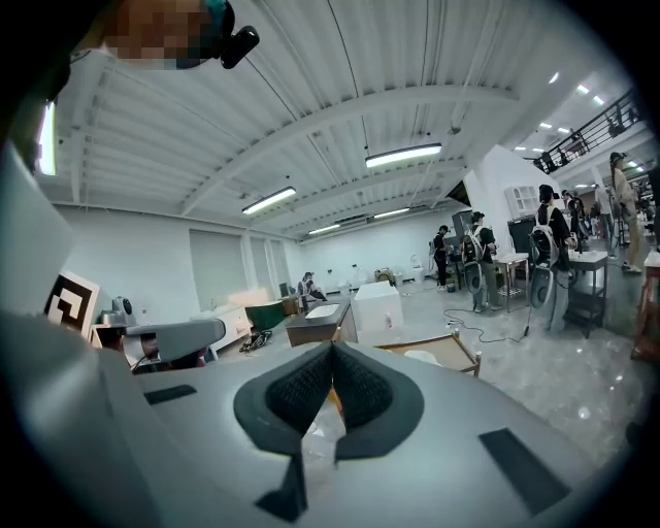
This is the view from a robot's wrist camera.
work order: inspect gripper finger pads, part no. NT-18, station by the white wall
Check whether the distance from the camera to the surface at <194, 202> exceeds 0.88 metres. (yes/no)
yes

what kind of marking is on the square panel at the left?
a black and white tag pattern

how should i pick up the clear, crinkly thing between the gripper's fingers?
close the fingers gently so it doesn't get crushed or slip out.

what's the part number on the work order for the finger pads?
the part number is NT-18.

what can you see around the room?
people with backpacks, tables, ceiling lights, a white box-like block, a railing

